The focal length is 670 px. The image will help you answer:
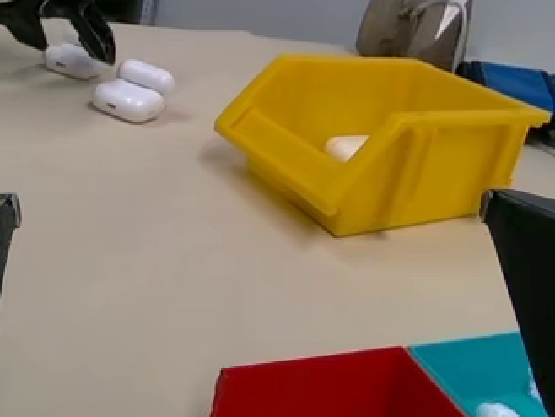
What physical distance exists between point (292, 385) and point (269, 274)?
0.11m

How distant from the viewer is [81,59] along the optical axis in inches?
21.64

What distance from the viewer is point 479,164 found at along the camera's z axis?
435 mm

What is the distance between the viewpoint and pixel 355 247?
39.4cm

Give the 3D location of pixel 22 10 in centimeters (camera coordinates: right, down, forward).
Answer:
(-19.5, -15.1, 48.4)

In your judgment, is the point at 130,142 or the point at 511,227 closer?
the point at 511,227

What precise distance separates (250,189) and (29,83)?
0.22m

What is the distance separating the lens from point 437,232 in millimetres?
437

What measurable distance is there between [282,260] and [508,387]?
0.415 ft

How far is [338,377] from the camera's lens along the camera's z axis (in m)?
0.24

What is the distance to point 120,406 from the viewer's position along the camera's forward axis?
0.24m

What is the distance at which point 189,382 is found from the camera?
0.853 ft

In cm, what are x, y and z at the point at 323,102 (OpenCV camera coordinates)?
(3.2, -7.7, 47.9)

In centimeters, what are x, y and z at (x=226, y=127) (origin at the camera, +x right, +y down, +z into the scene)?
(-3.4, -5.3, 43.5)

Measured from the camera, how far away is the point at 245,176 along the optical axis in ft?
1.48

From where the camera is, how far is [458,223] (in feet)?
1.49

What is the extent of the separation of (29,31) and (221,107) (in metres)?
0.17

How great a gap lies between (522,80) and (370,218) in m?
0.39

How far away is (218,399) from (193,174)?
22.9 cm
